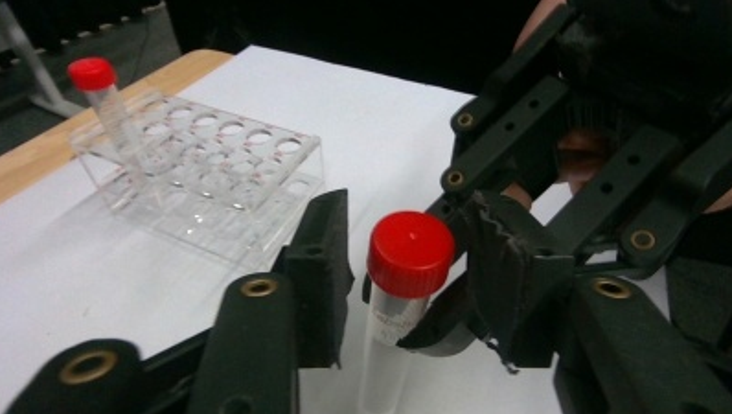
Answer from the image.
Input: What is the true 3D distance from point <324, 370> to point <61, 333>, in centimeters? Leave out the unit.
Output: 16.7
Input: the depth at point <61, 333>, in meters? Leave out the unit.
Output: 0.250
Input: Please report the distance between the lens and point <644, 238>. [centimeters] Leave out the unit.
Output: 10.0
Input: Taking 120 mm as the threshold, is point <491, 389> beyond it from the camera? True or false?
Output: true
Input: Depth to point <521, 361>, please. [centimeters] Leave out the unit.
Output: 7.5
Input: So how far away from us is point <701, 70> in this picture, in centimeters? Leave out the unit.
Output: 10.7
